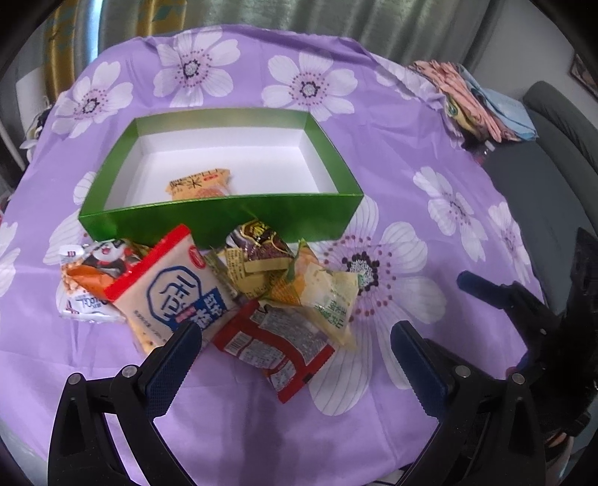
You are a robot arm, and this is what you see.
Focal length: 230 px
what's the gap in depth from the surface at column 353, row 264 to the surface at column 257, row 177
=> 4.9 cm
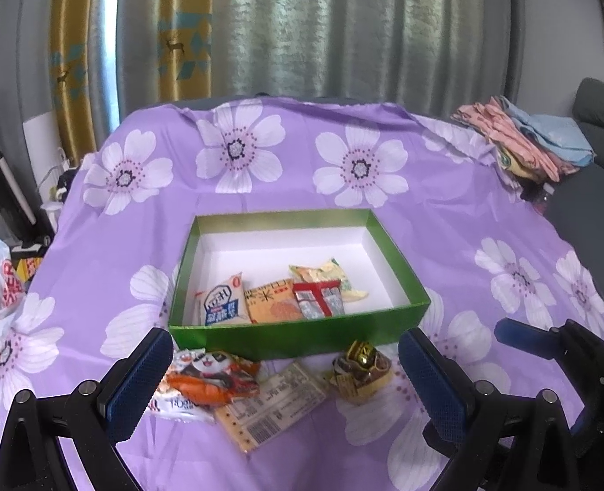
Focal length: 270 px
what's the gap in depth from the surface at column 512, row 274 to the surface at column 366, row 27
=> 37.1 cm
